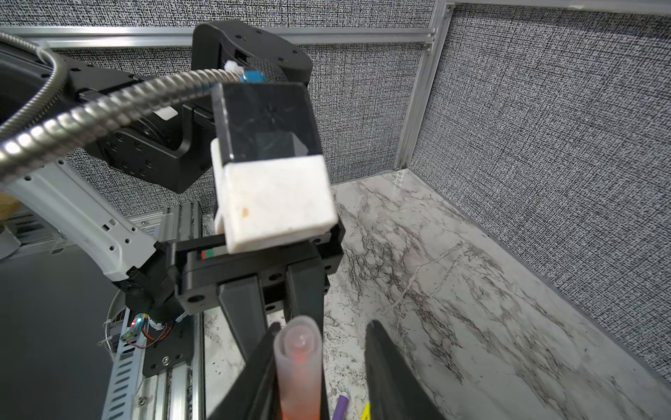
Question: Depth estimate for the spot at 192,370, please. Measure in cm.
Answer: Roughly 37.9 centimetres.

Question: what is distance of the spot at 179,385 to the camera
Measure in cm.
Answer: Roughly 36.3 centimetres.

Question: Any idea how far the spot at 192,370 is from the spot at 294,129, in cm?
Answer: Roughly 46.1 centimetres.

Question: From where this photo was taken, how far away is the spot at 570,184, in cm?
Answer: Roughly 49.7 centimetres.

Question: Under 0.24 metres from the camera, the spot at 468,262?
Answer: No.

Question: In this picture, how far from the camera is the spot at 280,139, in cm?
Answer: Roughly 6.7 centimetres.

